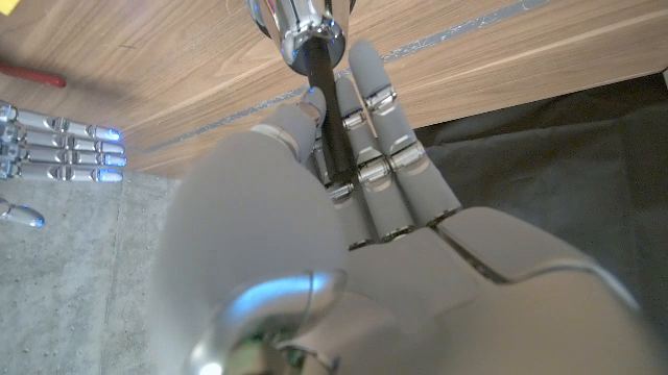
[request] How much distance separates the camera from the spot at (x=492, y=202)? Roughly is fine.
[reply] 48 cm
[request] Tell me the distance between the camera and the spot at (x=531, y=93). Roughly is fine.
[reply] 45 cm
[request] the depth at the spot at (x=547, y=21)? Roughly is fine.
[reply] 30 cm
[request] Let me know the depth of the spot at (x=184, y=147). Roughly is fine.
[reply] 63 cm
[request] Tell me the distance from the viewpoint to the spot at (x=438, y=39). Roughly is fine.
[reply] 32 cm
